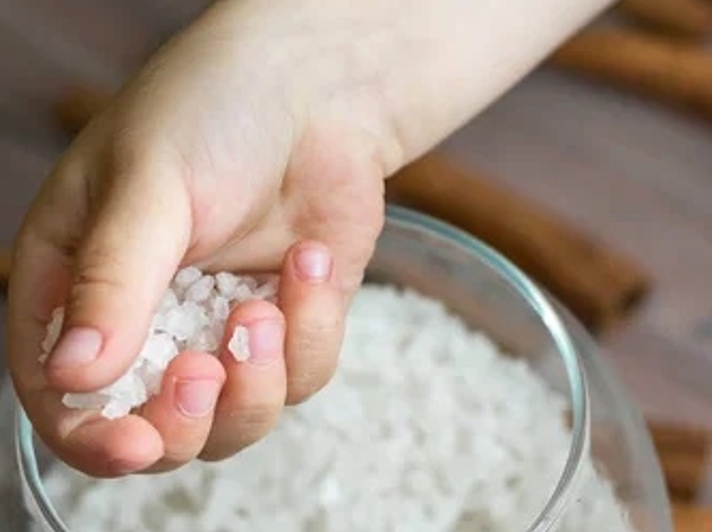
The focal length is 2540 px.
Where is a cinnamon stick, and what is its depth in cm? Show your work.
Location: (527, 238)
Endpoints: (407, 167), (638, 302)
Apparent span = √((638 - 407)² + (302 - 167)²) = 268 px
Physical span ≈ 6.2 cm
Depth = focal length · physical span / apparent span = 2540 · 6.2 / 268 = 58.8 cm
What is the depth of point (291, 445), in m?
0.498
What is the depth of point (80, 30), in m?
0.660
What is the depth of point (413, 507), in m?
0.487
